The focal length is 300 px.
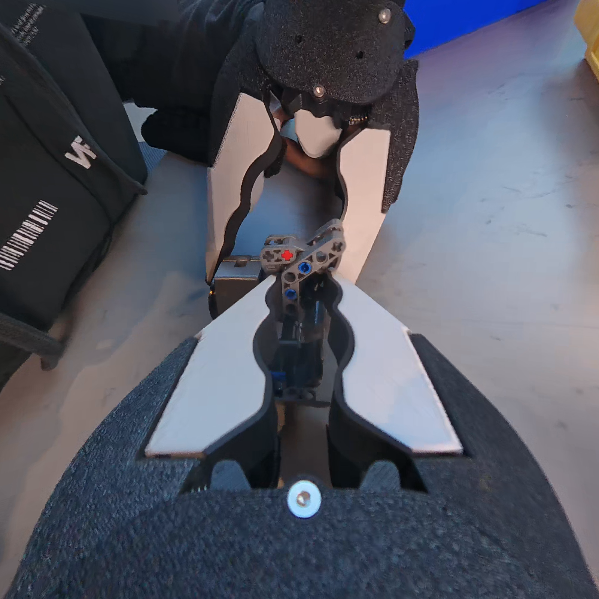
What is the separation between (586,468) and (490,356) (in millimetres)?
57

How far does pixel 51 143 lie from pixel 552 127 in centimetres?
37.0

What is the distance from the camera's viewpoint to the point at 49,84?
20.6 centimetres

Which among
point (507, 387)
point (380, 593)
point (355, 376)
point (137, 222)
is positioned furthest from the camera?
point (137, 222)

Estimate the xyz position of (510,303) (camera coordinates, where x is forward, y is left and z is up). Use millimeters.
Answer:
(169, -121, -3)

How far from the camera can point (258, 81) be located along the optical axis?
0.156 m

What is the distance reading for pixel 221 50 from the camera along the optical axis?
25.0 cm

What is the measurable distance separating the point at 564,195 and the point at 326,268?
0.188 meters

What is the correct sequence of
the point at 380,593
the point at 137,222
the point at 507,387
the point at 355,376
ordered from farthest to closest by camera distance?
the point at 137,222 > the point at 507,387 > the point at 355,376 > the point at 380,593

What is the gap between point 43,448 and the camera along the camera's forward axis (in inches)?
7.26

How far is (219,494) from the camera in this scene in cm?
5.2

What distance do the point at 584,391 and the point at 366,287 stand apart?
119 mm

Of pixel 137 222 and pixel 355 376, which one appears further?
pixel 137 222

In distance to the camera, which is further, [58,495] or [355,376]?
[355,376]

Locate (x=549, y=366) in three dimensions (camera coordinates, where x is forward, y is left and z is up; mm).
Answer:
(148, -127, -34)

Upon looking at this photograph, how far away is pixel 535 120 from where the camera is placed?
9.59 inches

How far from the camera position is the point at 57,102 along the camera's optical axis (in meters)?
0.213

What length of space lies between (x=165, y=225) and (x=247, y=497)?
10.50 inches

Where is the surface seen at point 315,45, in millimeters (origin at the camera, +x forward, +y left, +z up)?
(147, -8, 121)

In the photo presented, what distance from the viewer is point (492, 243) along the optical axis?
19.2 cm

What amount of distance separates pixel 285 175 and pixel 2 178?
19.1 cm

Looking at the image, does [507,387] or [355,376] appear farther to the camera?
[507,387]

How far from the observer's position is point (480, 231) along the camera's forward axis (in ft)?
0.653
